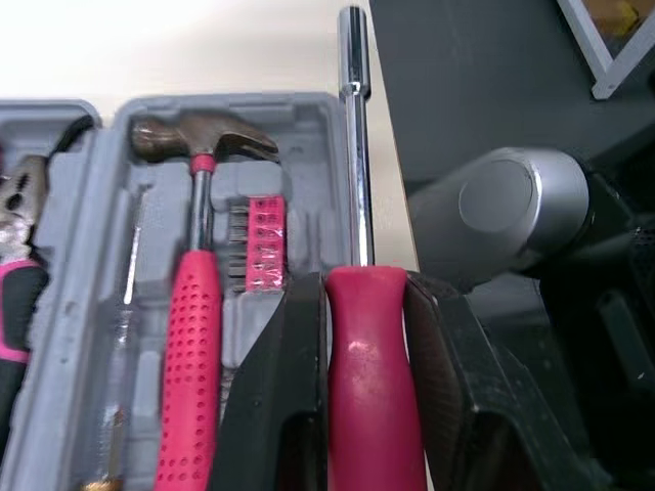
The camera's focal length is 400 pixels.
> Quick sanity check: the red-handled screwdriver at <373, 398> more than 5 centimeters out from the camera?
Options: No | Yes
Yes
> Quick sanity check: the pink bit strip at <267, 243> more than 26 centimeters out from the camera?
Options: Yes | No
No
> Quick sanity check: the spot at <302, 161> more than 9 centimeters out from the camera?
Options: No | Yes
Yes
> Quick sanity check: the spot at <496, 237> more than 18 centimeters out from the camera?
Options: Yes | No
Yes
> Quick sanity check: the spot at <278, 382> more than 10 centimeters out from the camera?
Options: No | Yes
No
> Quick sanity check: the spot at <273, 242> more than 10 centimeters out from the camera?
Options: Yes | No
Yes
